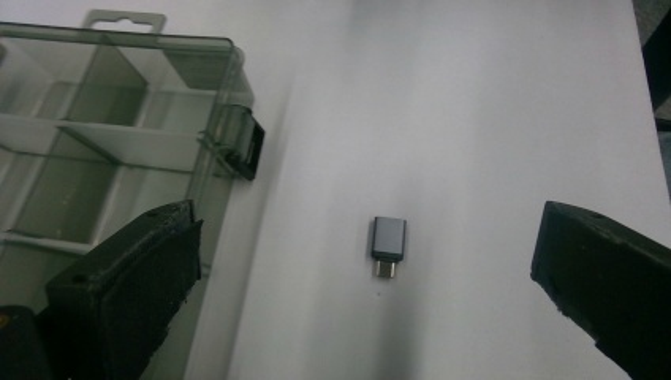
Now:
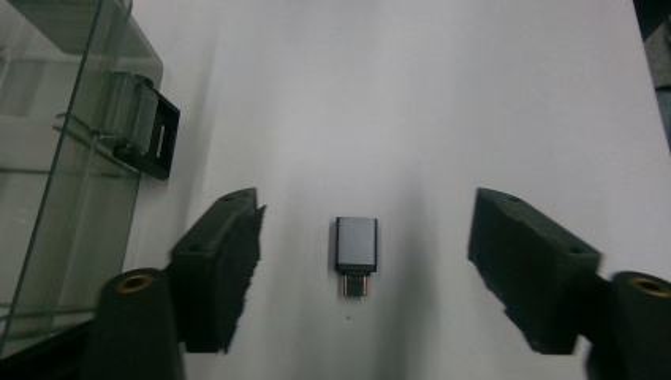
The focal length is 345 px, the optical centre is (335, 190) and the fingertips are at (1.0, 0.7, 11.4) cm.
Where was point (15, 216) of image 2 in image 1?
[150, 202]
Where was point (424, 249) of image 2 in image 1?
[443, 246]
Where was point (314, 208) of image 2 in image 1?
[357, 208]
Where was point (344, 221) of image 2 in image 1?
[381, 220]
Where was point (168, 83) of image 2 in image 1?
[257, 110]
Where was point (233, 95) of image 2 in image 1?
[303, 121]
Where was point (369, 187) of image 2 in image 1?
[402, 196]
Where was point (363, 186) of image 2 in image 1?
[397, 194]
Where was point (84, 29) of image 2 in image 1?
[207, 73]
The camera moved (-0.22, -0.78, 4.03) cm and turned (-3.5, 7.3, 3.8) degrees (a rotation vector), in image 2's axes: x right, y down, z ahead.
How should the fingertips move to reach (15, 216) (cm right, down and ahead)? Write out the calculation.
Match in image 1: (150, 202)
Lens distortion: small
Corrected for the turn = (150, 202) rotated by (3.5, -7.3, -3.8) degrees = (90, 196)
Parallax in x = 90 - 15 = 75 px
Pixels from centre = 90 - 335 = -245 px
Depth = (focal length · move right - pixels from centre · move ahead) / parallax = (345 · (-0.22) - (-245) · 4.03) / 75 = (-75.9 - (-987.35)) / 75 = 911.45 / 75 = 12.2 cm
Right of the camera ≈ -11.5 cm
Down from the camera ≈ 0.9 cm
From the fingertips = (right, down, depth) - fingertips = (-11.5, 0.9, 12.2) - (1.0, 0.7, 11.4) = (-12.5, 0.2, 0.8) cm
Between the fingers? no
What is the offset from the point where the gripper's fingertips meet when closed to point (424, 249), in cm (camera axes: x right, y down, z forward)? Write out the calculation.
Match in image 1: (443, 246)
Lens distortion: small
Corrected for the turn = (443, 246) rotated by (3.5, -7.3, -3.8) degrees = (398, 218)
Parallax in y = 218 - 249 = -31 px
Pixels from centre = 218 - 190 = 28 px
Depth = (focal length · move down - pixels from centre · move ahead) / parallax = (345 · (-0.78) - 28 · 4.03) / (-31) = (-269.1 - 112.84) / (-31) = -381.94 / (-31) = 12.3 cm
Right of the camera = (x - centre x) · depth / focal length = (424 - 335) · 12.3 / 345 = 3.2 cm
Down from the camera = (y - centre y) · depth / focal length = (249 - 190) · 12.3 / 345 = 2.1 cm
From the fingertips = (right, down, depth) - fingertips = (3.2, 2.1, 12.3) - (1.0, 0.7, 11.4) = (2.2, 1.4, 0.9) cm
Between the fingers? maybe
